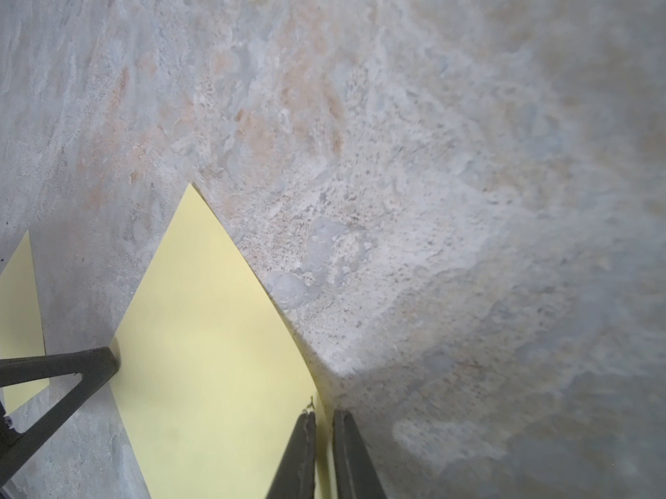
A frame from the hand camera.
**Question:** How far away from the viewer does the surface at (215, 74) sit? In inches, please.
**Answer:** About 5.6 inches.

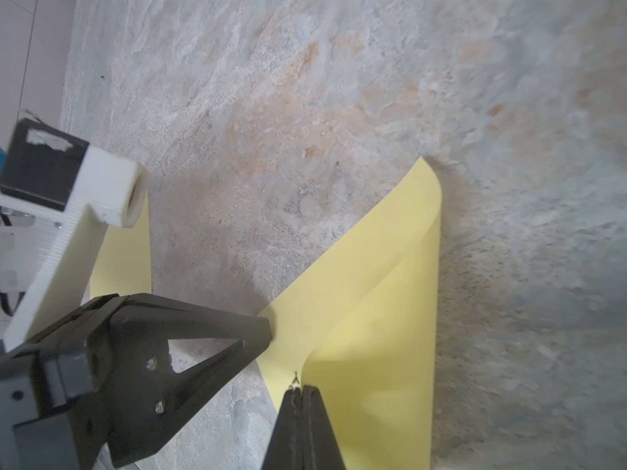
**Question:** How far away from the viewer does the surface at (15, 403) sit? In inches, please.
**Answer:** About 3.3 inches.

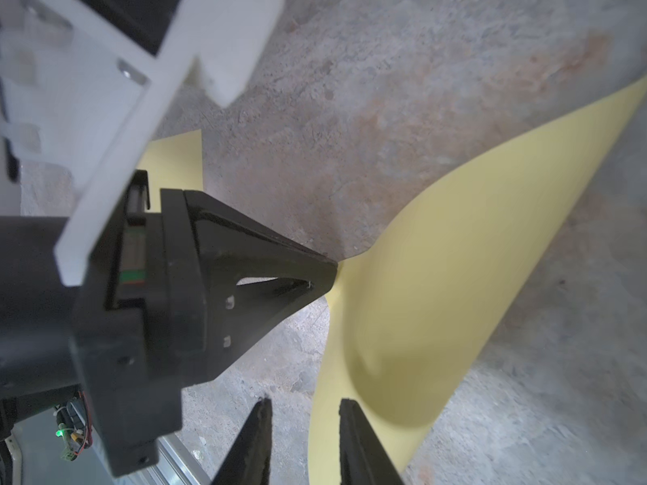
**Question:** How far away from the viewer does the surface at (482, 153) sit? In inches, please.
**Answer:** About 4.9 inches.

